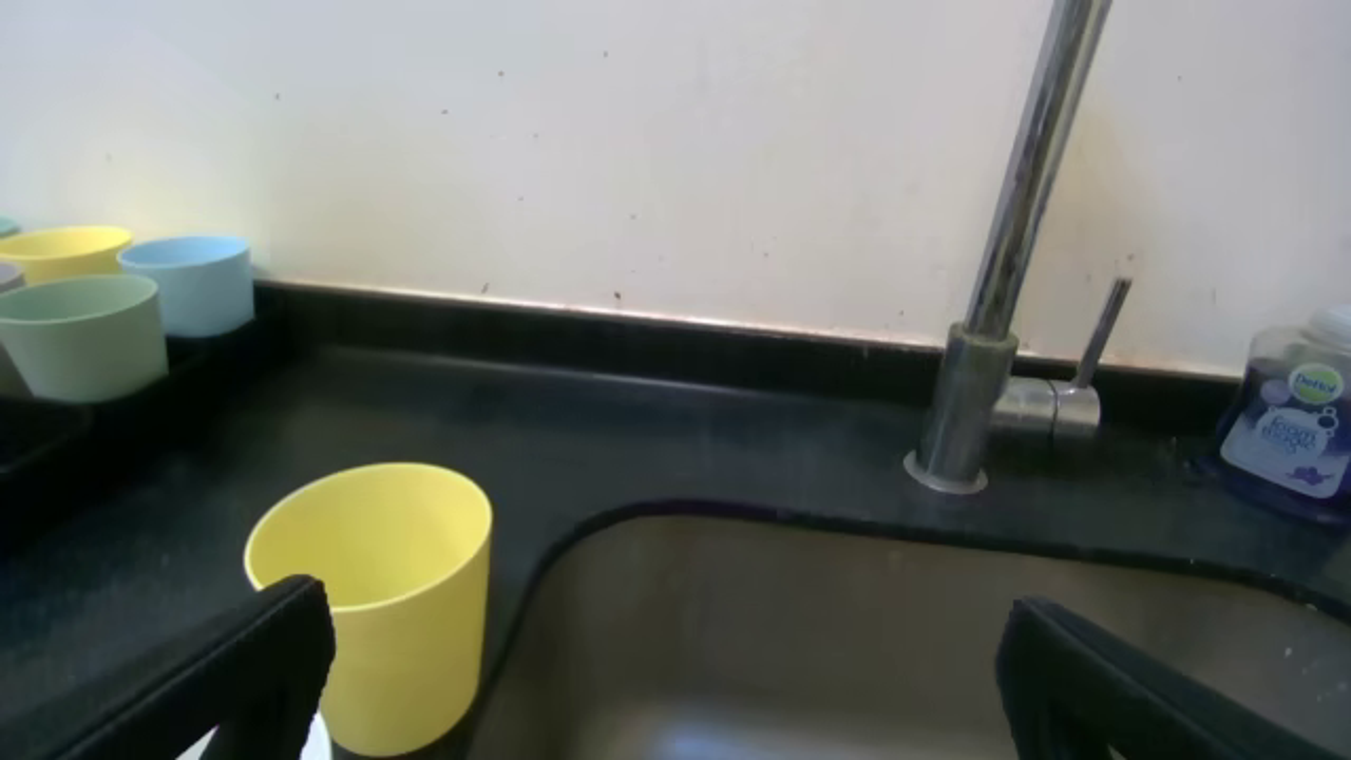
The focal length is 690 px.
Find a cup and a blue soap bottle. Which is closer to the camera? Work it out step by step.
Cup: at (383, 528), depth ≈ 26.1 cm
Blue soap bottle: at (1282, 444), depth ≈ 41.4 cm
Comparison: 26.1 < 41.4
Answer: cup
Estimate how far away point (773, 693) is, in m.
0.29
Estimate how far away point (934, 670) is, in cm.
30.5
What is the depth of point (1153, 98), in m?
0.42
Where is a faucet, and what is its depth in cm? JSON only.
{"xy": [986, 400], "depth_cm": 38.5}
